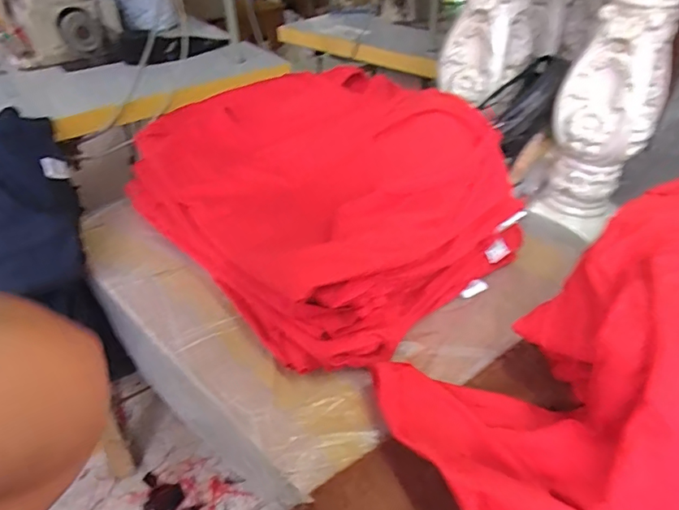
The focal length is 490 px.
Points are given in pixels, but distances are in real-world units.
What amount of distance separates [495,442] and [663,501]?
0.417 ft

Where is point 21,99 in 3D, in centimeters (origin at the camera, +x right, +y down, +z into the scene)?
(-64.0, -31.3, 99.5)

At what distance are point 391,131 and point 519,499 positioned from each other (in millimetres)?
464

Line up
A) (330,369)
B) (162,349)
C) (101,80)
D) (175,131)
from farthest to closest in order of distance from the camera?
(101,80) → (175,131) → (162,349) → (330,369)

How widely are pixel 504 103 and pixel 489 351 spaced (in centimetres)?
38.9

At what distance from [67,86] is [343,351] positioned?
0.870 metres

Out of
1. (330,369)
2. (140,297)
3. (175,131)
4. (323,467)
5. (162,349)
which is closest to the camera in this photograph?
(323,467)

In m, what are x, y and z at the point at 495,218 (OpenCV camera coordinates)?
(0.188, -0.044, 0.594)

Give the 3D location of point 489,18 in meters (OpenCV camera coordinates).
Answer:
(0.221, -0.349, 0.729)

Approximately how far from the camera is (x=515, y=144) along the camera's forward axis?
0.708m

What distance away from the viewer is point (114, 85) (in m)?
1.012

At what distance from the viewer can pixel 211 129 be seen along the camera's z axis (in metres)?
0.735

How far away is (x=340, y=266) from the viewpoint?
491mm

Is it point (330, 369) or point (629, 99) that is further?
point (629, 99)

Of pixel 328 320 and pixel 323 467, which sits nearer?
pixel 323 467

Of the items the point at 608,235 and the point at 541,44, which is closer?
the point at 608,235

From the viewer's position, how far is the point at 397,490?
41.2cm

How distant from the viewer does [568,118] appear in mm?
689

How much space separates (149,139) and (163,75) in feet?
1.115

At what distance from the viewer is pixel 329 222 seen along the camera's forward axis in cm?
55.9

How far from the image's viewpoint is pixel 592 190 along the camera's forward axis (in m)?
0.738

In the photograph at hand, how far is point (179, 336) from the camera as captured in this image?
55.8 cm

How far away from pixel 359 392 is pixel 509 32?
57.2 centimetres
